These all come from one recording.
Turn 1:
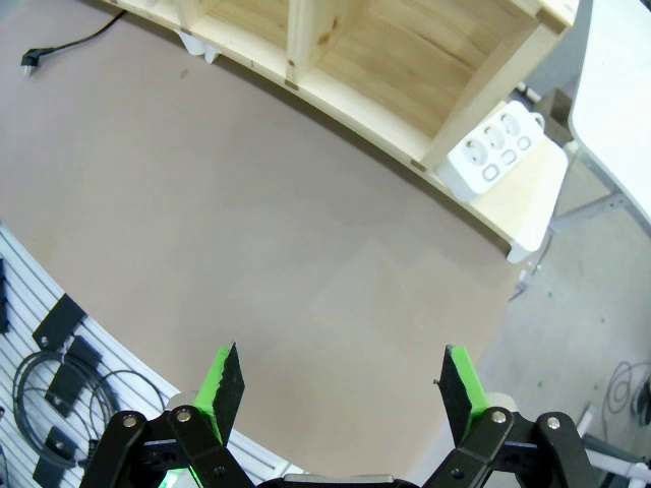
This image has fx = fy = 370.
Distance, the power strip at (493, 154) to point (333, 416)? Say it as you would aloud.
Thirty-nine centimetres
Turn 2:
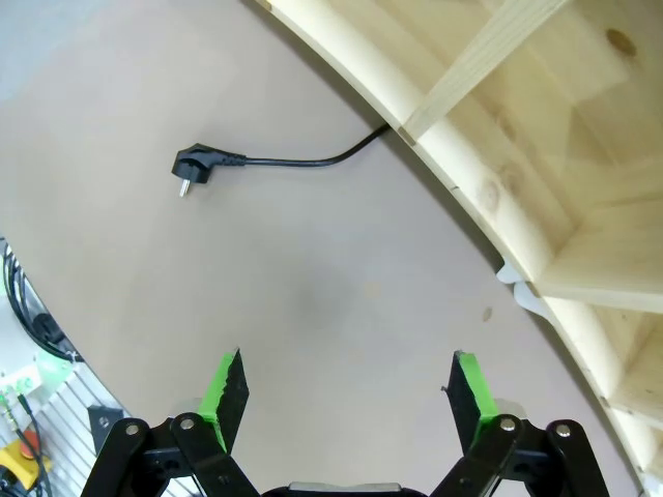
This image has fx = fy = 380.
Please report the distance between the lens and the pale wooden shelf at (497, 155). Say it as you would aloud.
Thirty-one centimetres
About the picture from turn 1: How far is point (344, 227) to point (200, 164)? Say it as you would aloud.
Twenty-one centimetres
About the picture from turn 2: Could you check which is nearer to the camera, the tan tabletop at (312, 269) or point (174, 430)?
Point (174, 430)
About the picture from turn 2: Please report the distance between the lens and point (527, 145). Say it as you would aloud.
Thirty-two centimetres
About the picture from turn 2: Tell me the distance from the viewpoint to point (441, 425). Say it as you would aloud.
Thirty-eight centimetres
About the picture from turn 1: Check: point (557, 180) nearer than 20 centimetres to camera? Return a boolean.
False
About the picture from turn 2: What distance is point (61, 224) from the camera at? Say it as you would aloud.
Thirty-four centimetres
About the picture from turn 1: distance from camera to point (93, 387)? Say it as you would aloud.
Fifty-two centimetres
